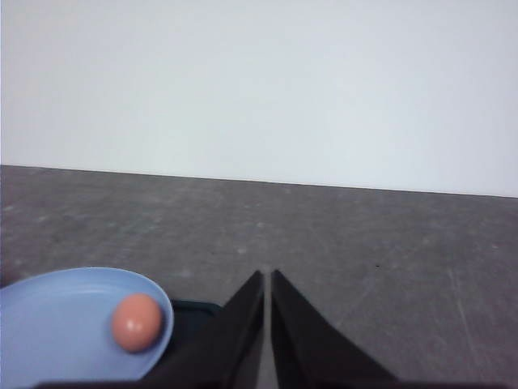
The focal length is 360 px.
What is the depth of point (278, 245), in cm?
53.7
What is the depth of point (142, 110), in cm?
73.4
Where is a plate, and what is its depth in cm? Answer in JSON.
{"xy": [57, 312], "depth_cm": 37.6}
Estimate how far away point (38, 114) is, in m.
0.76
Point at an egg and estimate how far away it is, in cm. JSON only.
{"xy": [137, 315], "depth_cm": 33.0}
